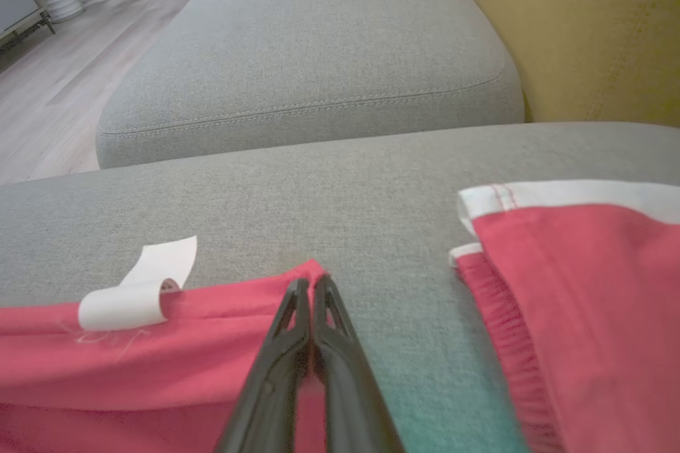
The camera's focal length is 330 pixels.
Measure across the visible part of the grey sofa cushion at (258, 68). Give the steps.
True span ≈ 48.1 cm
Endpoints: (121, 84), (500, 42)
Span in the image = √((500 − 121)² + (84 − 42)²) = 381 px
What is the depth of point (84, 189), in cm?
26.6
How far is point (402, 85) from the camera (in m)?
0.34
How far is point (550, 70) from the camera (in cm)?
33.7
